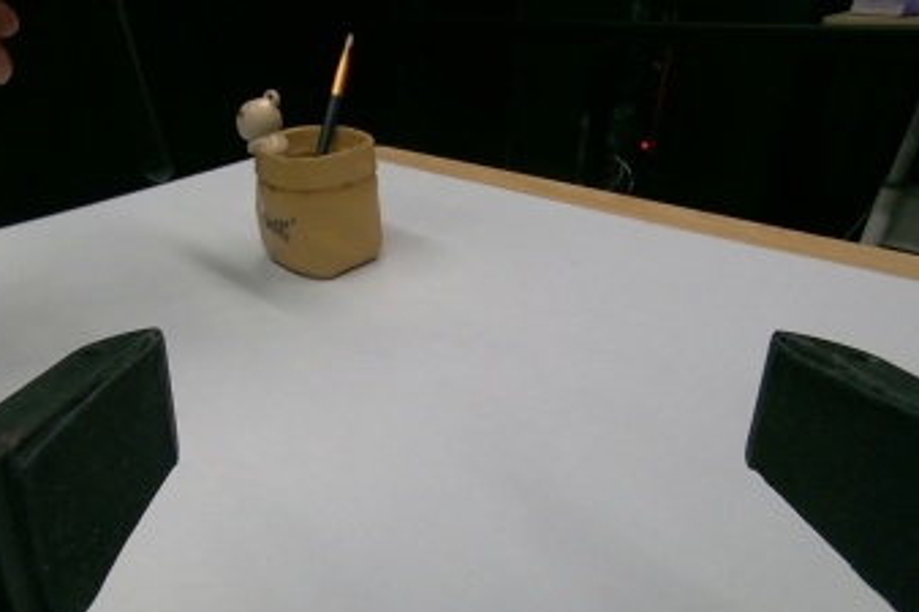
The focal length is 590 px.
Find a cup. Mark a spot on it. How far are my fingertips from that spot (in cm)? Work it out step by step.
Where the fingertips would meet: at (453, 360), depth ~ 11.2 cm
Cup: at (316, 197), depth ~ 34.4 cm
Forward = object depth - fingertip depth = 34.4 - 11.2 = 23.2 cm
Right of the fingertips ~ -6.1 cm
Down from the fingertips ~ -8.1 cm
Total distance = sqrt(forward**2 + right**2 + down**2) = sqrt(23.2**2 + (-6.1)**2 + (-8.1)**2) = 25.3 cm
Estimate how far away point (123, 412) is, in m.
0.075
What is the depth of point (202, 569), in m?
0.189
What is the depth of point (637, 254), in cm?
37.9
